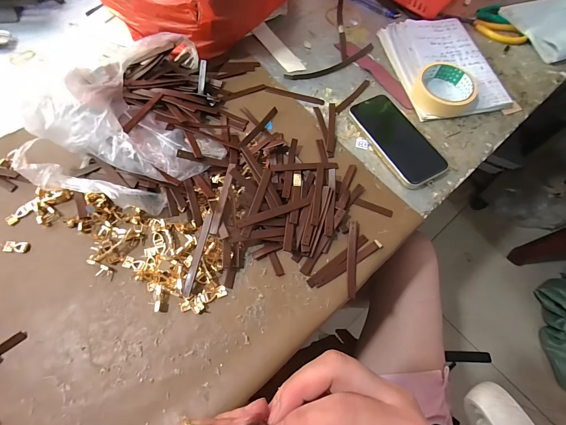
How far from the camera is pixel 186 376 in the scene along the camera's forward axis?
297 millimetres

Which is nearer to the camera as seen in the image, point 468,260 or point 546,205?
point 468,260

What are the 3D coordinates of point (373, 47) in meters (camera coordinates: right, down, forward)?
(0.162, -0.297, 0.526)

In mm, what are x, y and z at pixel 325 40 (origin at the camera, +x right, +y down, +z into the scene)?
(78, -314, 532)

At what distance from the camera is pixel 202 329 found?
1.034 feet

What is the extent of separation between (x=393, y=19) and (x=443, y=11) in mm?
120

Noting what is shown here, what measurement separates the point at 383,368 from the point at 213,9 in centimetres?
62.1

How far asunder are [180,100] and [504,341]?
4.021 feet

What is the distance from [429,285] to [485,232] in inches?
38.58

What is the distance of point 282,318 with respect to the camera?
0.325m

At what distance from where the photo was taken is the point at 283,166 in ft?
1.322

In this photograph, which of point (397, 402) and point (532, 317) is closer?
point (397, 402)

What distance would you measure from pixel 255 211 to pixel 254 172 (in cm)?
5.4

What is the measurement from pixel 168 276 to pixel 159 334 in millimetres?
60

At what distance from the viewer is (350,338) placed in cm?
61.8

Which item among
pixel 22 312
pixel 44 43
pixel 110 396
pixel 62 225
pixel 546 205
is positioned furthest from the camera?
pixel 546 205

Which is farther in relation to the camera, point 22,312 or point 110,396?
point 22,312

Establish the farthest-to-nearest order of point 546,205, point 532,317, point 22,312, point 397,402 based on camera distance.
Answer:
1. point 546,205
2. point 532,317
3. point 22,312
4. point 397,402

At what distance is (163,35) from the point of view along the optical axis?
41.3 cm

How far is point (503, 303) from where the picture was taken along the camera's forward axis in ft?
3.392

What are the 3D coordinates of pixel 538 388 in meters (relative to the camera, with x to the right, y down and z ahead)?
(0.830, 0.571, 0.947)

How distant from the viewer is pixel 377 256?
1.170 ft

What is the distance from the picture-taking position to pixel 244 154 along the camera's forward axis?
374 mm
